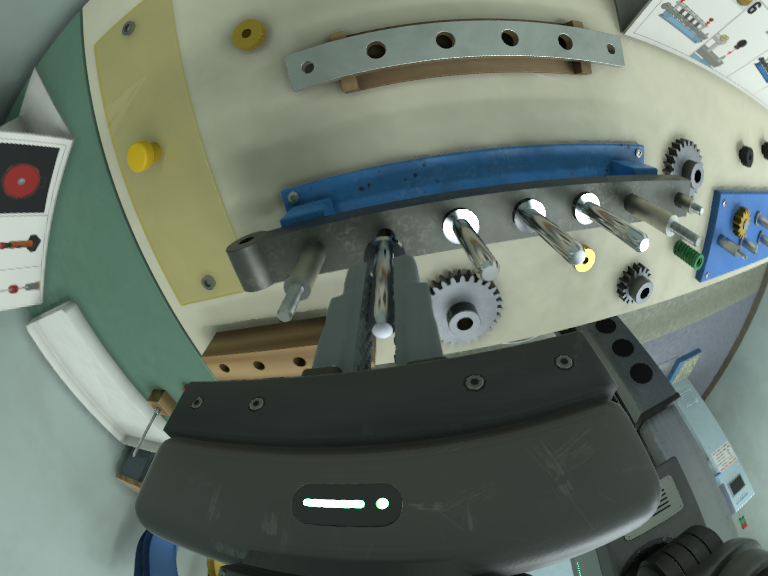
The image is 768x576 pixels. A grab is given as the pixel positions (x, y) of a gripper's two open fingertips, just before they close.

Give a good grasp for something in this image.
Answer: [[237, 60], [271, 13]]

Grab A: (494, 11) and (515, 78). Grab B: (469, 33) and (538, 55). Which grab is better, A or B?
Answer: A

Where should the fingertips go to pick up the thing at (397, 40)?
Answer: [[464, 16], [477, 74]]

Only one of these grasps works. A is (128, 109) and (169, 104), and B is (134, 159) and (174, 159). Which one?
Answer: B

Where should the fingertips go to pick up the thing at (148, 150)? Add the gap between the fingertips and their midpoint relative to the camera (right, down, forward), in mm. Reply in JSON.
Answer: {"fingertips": [[146, 121], [164, 181]], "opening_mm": 67, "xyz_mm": [-223, -133, 207]}

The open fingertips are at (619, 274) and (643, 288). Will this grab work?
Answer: Yes

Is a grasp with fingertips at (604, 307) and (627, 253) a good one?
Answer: No

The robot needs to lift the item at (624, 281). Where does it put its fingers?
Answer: [[622, 308], [645, 257]]

